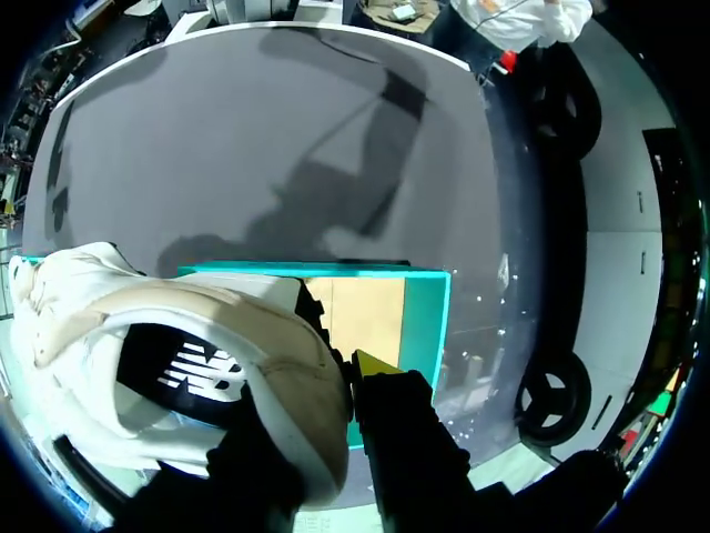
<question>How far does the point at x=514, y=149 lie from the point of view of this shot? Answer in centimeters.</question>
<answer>149.2 cm</answer>
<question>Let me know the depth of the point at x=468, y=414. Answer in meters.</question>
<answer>0.539 m</answer>
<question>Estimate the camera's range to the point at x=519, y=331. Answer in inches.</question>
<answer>62.5 in</answer>
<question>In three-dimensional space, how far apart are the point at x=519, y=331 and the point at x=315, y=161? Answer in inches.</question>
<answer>82.8 in</answer>
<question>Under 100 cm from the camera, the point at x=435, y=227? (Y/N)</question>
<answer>Y</answer>
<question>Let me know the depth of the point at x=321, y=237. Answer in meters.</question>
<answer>0.416 m</answer>
